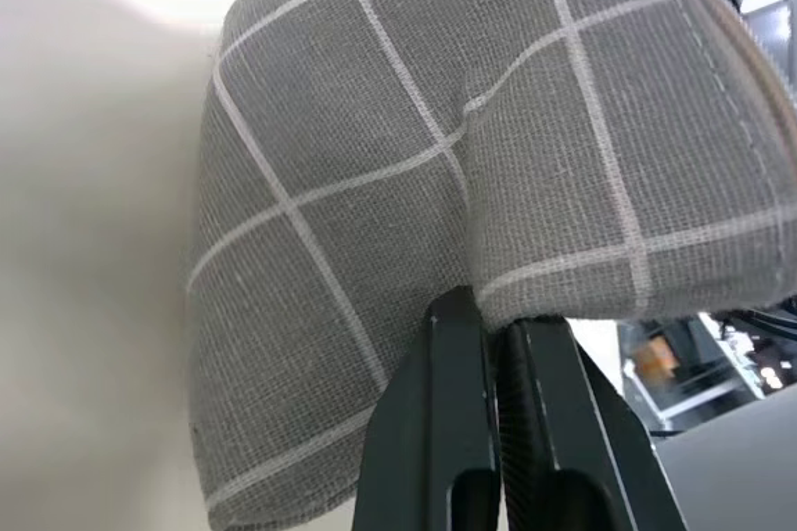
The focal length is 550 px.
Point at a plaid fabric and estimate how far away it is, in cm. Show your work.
Location: (519, 118)
Edge pixels: (188, 290), (722, 39)
Apparent size = sqrt((722 - 188)**2 + (290 - 39)**2) = 590 px
True size ~ 10.2 cm
Distance from the camera = focal length * true size / apparent size = 550 * 10.2 / 590 = 9.5 cm
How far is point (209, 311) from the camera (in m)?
0.10
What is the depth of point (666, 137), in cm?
7.8
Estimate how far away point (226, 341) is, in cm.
9.6
